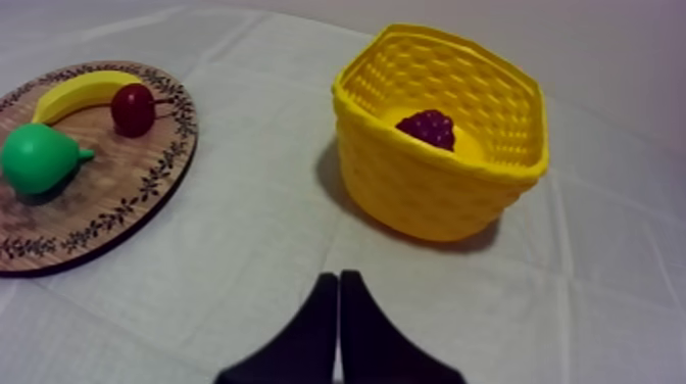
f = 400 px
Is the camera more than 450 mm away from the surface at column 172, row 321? No.
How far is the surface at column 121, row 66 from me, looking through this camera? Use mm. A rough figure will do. 409
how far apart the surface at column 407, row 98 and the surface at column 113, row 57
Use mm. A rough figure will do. 390
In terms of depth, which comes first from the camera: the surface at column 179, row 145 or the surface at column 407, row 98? surface at column 179, row 145
